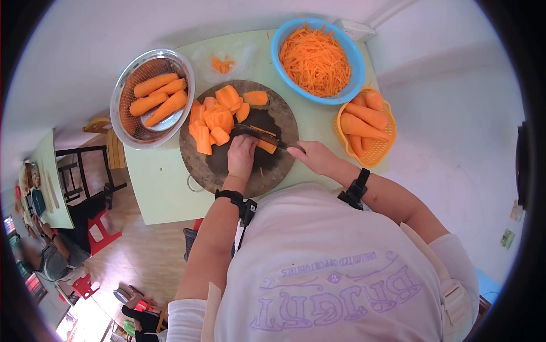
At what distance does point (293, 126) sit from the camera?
48.5 cm

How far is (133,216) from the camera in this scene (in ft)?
3.972

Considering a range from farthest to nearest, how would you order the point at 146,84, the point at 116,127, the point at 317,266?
the point at 146,84
the point at 116,127
the point at 317,266

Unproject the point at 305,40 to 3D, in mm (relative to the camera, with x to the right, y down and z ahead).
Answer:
(120, -356, 394)

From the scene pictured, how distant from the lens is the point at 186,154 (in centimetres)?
47.0

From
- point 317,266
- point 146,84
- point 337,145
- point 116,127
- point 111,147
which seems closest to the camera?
point 317,266

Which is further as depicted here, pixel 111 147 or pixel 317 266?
pixel 111 147

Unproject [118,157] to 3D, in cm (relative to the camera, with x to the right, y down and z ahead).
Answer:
(-97.3, -5.7, 87.0)

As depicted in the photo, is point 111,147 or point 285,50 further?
point 111,147

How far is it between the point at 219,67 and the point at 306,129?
0.339 metres

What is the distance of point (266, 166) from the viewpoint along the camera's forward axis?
19.68 inches

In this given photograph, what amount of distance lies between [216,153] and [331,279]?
1.385 ft

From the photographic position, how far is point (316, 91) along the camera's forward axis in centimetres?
46.6

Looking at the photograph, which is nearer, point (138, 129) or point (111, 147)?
point (138, 129)

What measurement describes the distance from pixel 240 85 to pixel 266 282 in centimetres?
47.2

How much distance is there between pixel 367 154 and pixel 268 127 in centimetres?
35.8

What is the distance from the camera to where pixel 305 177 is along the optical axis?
53.2 cm

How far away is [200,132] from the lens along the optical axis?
44.0 cm

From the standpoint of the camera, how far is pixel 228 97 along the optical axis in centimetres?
44.8

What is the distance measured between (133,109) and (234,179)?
0.401 metres

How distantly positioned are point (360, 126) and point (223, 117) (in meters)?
0.383

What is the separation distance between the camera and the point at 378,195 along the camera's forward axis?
29.4 centimetres

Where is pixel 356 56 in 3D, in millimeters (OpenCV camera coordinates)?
(291, -341, 411)
